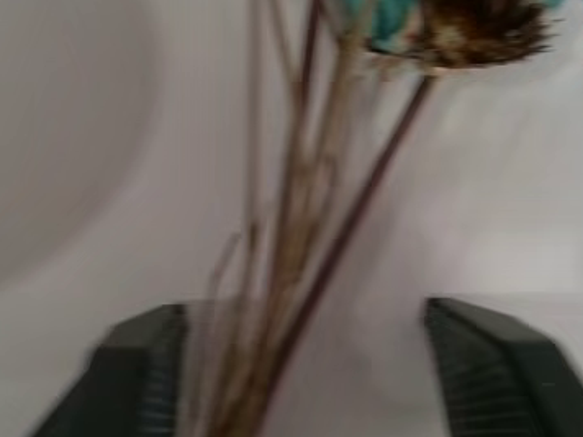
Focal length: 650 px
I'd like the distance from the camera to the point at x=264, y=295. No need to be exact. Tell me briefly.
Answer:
It's roughly 4 inches from the lens.
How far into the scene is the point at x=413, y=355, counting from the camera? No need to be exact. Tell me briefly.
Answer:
Close to 4 inches.
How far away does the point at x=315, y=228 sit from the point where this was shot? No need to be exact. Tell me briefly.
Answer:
Looks like 4 inches.
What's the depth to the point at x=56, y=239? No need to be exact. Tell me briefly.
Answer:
Looks like 4 inches.
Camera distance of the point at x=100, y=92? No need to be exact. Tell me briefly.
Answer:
Somewhere near 5 inches.
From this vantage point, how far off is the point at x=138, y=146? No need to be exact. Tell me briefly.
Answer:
Approximately 5 inches.
